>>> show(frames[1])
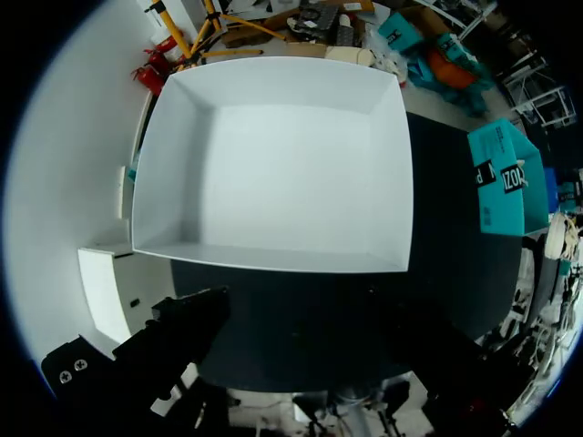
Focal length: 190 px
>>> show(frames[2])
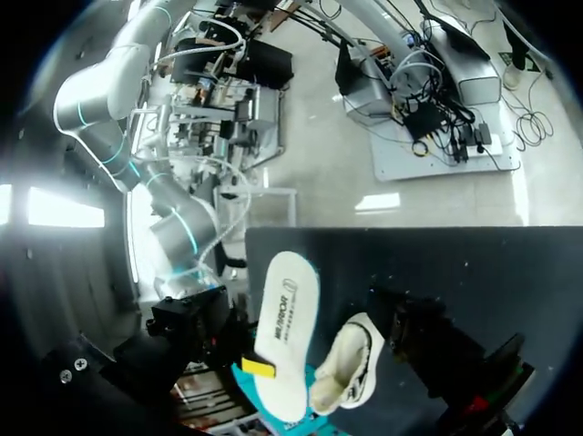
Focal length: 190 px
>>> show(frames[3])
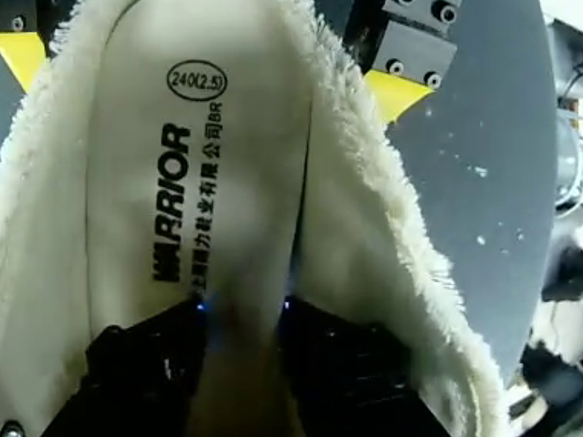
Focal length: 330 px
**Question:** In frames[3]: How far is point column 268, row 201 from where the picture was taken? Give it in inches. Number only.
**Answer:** 4

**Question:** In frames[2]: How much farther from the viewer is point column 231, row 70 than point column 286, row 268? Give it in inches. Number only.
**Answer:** 53

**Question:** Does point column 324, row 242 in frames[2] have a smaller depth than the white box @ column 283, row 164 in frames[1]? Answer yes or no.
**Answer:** no

